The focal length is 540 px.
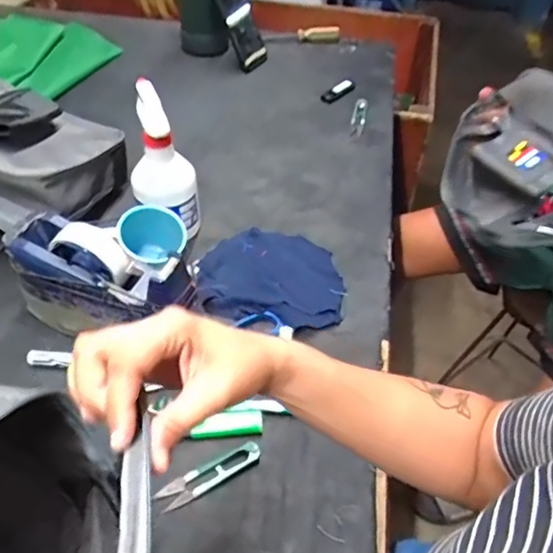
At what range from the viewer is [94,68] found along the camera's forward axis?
1103mm

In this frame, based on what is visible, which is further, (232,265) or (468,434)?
(232,265)

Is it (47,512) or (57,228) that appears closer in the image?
(47,512)

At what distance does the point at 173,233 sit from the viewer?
2.099 ft

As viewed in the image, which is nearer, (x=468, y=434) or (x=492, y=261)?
(x=468, y=434)

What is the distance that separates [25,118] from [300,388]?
20.31 inches

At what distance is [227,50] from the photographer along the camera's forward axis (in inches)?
40.27

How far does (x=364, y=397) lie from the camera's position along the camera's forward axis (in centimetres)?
37.2

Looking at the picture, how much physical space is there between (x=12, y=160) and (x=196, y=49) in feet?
1.894

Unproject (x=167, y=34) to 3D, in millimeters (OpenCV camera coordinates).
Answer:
(-215, -478, 1076)

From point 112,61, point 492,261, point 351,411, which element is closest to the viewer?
point 351,411

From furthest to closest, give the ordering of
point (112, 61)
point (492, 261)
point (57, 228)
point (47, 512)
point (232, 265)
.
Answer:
point (112, 61) > point (492, 261) > point (232, 265) > point (57, 228) > point (47, 512)

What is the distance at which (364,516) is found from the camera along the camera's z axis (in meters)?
0.478

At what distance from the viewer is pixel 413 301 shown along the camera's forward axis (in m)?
1.707

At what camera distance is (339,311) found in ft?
2.078

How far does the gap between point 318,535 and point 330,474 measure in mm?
55

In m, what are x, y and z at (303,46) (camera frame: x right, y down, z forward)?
(0.055, -0.466, 1.102)

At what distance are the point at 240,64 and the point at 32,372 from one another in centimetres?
70.4

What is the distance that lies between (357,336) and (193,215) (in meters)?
0.257

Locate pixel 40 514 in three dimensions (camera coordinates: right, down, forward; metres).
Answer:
(-0.190, 0.191, 0.437)

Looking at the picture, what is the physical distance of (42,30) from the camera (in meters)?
1.024

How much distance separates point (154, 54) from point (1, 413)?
0.932 meters

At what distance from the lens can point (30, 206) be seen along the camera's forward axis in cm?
62.3
